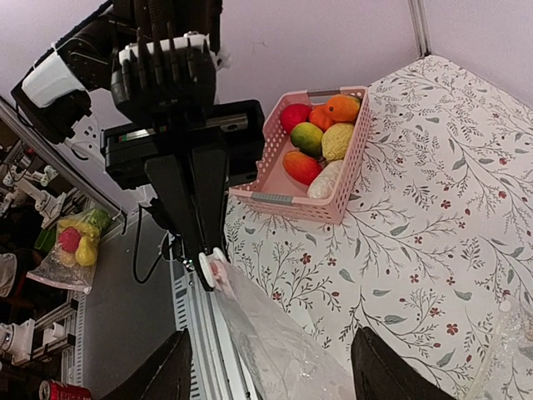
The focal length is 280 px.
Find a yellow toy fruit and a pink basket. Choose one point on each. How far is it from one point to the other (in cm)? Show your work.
Yellow toy fruit: pixel (336, 139), depth ≈ 49.6 cm
Pink basket: pixel (271, 202), depth ≈ 46.6 cm
Offset in the image plane ≈ 16.3 cm
Depth offset = 49.6 - 46.6 = 3.0 cm
Distance = sqrt(offset in the image plane^2 + depth offset^2) = sqrt(16.3^2 + 3.0^2) = 16.6 cm
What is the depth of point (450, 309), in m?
0.307
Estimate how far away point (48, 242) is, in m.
2.230
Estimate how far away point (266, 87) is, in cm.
66.4
